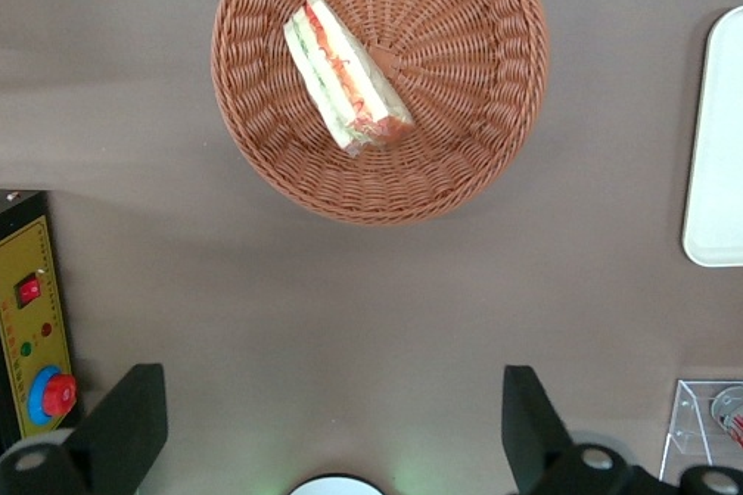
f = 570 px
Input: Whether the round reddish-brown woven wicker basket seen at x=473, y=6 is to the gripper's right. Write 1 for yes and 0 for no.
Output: 1
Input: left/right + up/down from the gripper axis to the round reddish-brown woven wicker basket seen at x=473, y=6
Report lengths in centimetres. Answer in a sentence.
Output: To center the round reddish-brown woven wicker basket seen at x=473, y=6 on the tool axis, the gripper moves 9.9 cm right and 15.8 cm up.
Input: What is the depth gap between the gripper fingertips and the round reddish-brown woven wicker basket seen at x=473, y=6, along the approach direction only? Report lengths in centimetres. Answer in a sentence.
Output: Projected onto the approach axis, the distance from the fingertips to the round reddish-brown woven wicker basket seen at x=473, y=6 comes to 38.9 cm.
